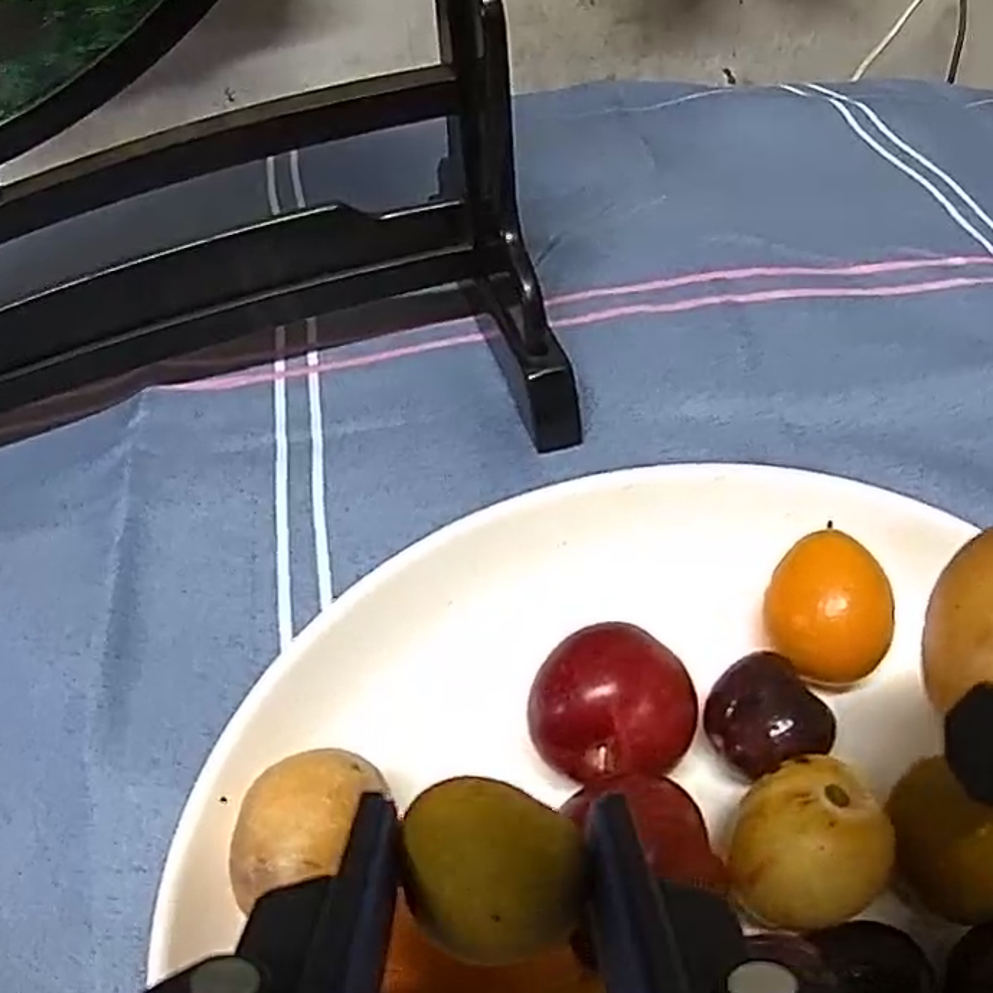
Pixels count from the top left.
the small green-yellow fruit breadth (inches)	0.9
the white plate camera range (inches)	9.0
